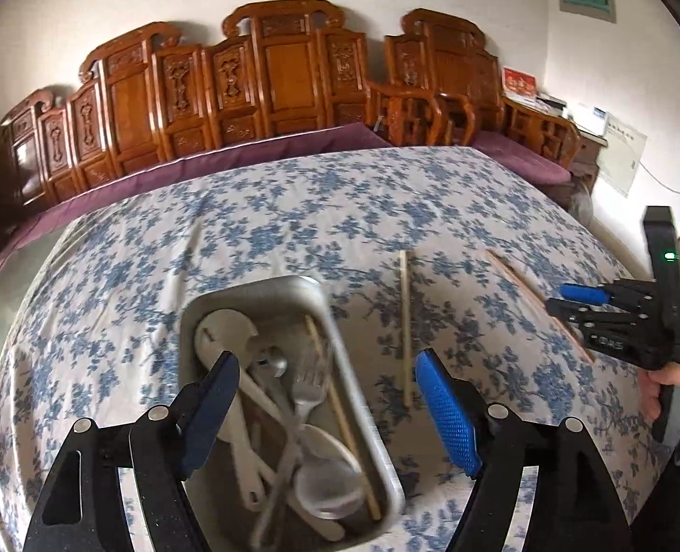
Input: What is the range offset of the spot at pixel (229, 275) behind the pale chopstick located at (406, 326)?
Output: Approximately 5.6 centimetres
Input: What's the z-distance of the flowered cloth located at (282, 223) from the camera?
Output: Approximately 40.3 centimetres
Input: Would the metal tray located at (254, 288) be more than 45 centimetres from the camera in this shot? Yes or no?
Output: No
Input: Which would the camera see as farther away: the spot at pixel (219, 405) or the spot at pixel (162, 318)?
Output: The spot at pixel (162, 318)
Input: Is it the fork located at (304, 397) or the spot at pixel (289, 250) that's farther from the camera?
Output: The spot at pixel (289, 250)
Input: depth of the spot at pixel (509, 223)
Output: Approximately 41.3 centimetres
